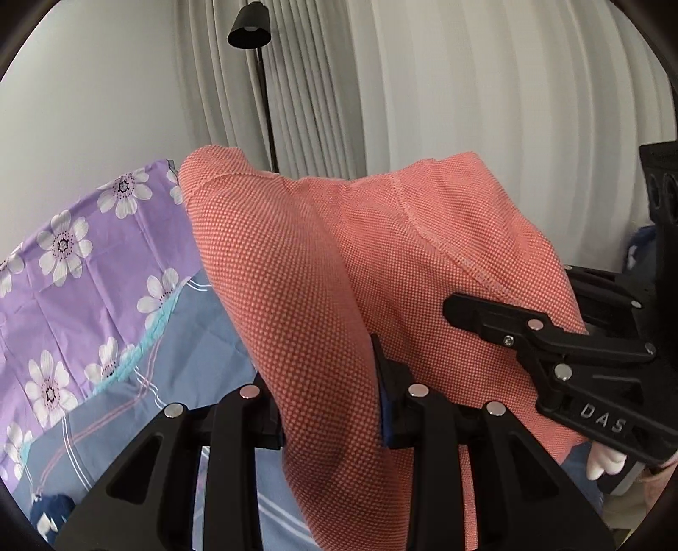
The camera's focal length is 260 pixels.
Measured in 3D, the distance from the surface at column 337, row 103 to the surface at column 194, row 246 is 722 millimeters.
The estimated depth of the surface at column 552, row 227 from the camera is 526 millimeters.
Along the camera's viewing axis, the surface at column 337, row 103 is 708 millimeters out.
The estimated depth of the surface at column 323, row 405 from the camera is 71 millimeters.
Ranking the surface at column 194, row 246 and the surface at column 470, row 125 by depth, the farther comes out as the surface at column 194, row 246.
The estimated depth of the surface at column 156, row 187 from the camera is 812 millimeters.
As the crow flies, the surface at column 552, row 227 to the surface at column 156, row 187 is 1341 millimeters.
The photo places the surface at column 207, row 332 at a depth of 511 millimeters.
